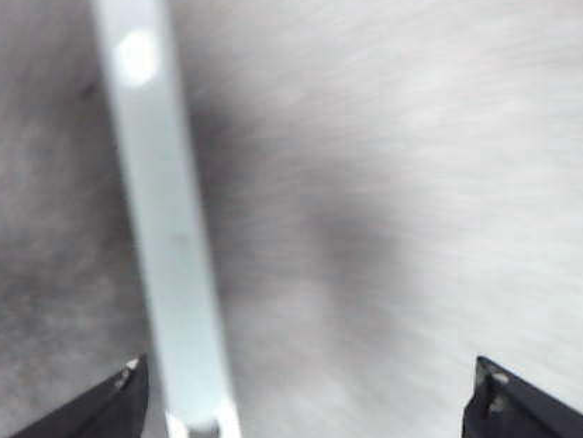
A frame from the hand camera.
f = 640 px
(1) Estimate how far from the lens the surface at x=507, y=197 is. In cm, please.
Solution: Roughly 24.2cm.
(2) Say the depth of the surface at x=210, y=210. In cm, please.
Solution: Roughly 21.5cm.
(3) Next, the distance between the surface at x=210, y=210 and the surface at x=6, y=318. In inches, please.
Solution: Roughly 2.8in.
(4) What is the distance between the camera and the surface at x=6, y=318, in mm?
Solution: Roughly 192mm.
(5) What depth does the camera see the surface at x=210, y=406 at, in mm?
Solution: Roughly 195mm.
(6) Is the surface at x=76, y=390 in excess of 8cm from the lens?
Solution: Yes.
